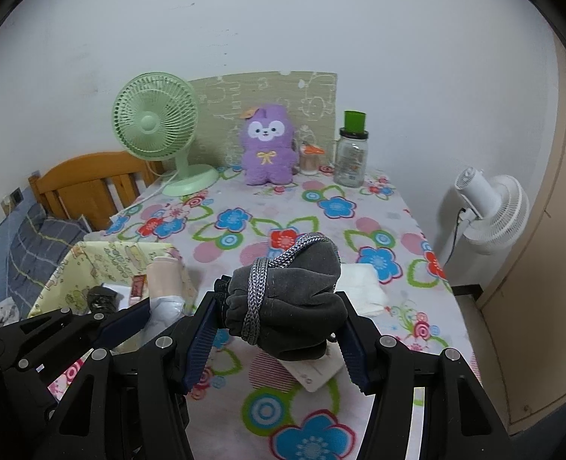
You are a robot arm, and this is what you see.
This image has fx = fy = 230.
### How far is the white card at (x=315, y=375) to the pack at (x=165, y=285)?
about 17.7 cm

### How far is the pouch at (x=292, y=300) to the folded white cloth at (x=364, y=288)?
about 21.7 cm

### How far is the surface at (x=319, y=321) to the surface at (x=235, y=424)?
about 19.3 cm

### How far is the surface at (x=309, y=373) to the surface at (x=343, y=132)?
about 48.5 cm

### How far is the surface at (x=471, y=231) to the surface at (x=148, y=239)?
about 88.9 cm

### Estimate how far from the lens the white card at (x=315, y=375) is.
about 20.9 cm

